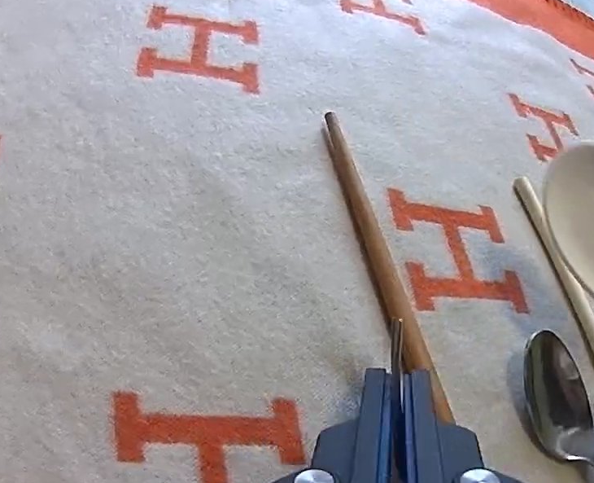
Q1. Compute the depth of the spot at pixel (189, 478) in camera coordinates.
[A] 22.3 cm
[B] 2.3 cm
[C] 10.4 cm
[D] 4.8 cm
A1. [C] 10.4 cm

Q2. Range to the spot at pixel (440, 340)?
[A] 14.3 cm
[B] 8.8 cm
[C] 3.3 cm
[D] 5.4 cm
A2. [A] 14.3 cm

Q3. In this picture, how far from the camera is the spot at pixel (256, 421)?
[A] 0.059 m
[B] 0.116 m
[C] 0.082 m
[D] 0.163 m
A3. [B] 0.116 m

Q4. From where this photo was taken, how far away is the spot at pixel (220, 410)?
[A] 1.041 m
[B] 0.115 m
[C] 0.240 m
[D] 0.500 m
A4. [B] 0.115 m

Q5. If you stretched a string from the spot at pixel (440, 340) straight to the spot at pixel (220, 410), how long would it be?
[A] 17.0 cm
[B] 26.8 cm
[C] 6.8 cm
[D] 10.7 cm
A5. [C] 6.8 cm

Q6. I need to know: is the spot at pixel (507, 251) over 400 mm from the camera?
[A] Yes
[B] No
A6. [B] No

